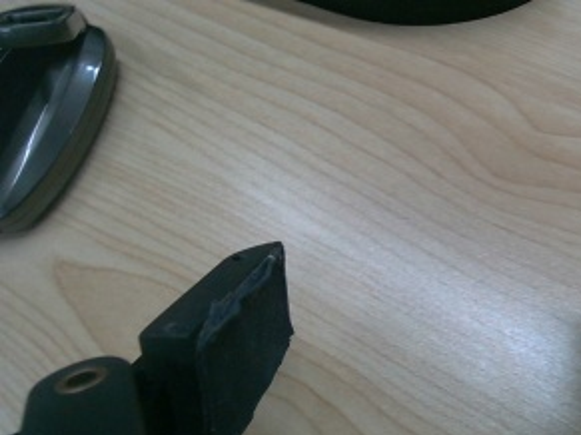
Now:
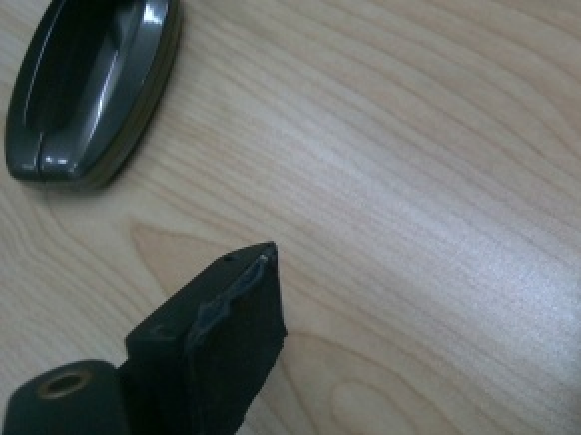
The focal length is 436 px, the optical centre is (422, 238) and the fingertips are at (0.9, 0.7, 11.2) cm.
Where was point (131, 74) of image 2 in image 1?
[61, 123]
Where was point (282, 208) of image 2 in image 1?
[202, 238]
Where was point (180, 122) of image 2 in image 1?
[110, 166]
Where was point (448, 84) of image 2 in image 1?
[358, 121]
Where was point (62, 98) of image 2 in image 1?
out of view
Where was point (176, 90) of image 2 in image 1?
[108, 138]
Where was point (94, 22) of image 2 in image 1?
[30, 80]
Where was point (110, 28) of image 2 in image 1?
[42, 85]
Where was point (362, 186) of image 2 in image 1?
[277, 214]
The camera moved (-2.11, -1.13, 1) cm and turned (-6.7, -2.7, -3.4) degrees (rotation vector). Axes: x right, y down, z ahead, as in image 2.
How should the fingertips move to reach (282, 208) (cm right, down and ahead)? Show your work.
In image 1: (202, 238)
Lens distortion: small
Corrected for the turn = (202, 238) rotated by (6.7, 2.7, 3.4) degrees = (227, 175)
Parallax in x = 227 - 282 = -55 px
Pixels from centre = 227 - 422 = -195 px
Depth = (focal length * move right - pixels from centre * move ahead) / parallax = (436 * (-2.11) - (-195) * 1) / (-55) = (-919.96 - (-195)) / (-55) = -724.96 / (-55) = 13.2 cm
Right of the camera = (x - centre x) * depth / focal length = (282 - 422) * 13.2 / 436 = -4.2 cm
Down from the camera = (y - centre y) * depth / focal length = (208 - 238) * 13.2 / 436 = -0.9 cm
Offset = (right, down, depth) - fingertips = (-4.2, -0.9, 13.2) - (0.9, 0.7, 11.2) = (-5.1, -1.6, 2.0) cm
Is that point where the fingertips would close? no
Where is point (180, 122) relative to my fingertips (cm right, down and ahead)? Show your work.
In image 1: (110, 166)
Lens distortion: small
Corrected for the turn = (110, 166) rotated by (6.7, 2.7, 3.4) degrees = (138, 98)
Parallax in x = 138 - 180 = -42 px
Pixels from centre = 138 - 422 = -284 px
Depth = (focal length * move right - pixels from centre * move ahead) / parallax = (436 * (-2.11) - (-284) * 1) / (-42) = (-919.96 - (-284)) / (-42) = -635.96 / (-42) = 15.1 cm
Right of the camera = (x - centre x) * depth / focal length = (180 - 422) * 15.1 / 436 = -8.4 cm
Down from the camera = (y - centre y) * depth / focal length = (122 - 238) * 15.1 / 436 = -4.0 cm
Offset = (right, down, depth) - fingertips = (-8.4, -4.0, 15.1) - (0.9, 0.7, 11.2) = (-9.3, -4.7, 3.9) cm
Is that point where the fingertips would close? no
